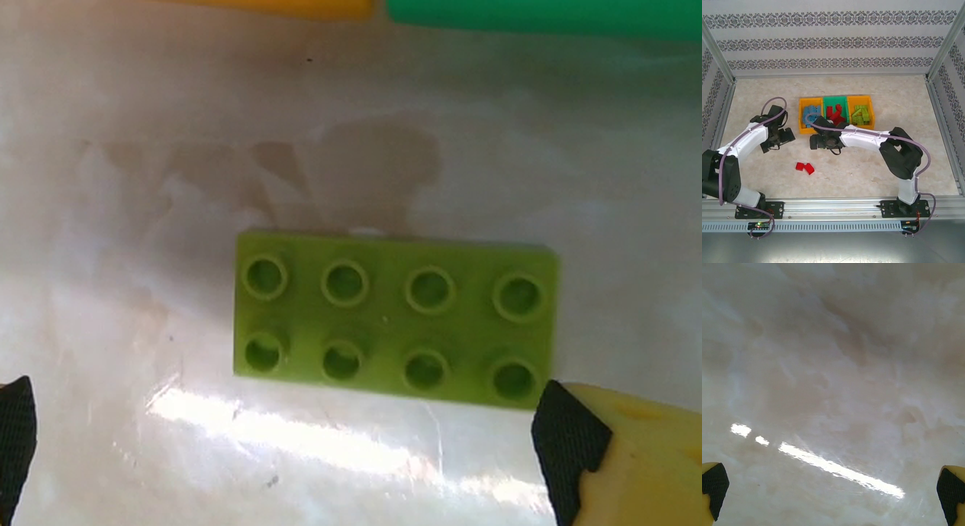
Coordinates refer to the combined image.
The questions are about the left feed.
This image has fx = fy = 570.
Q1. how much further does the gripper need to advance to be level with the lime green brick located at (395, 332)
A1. About 2.4 cm, forward only.

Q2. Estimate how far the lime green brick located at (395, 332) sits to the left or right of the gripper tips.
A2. About 2.3 cm right.

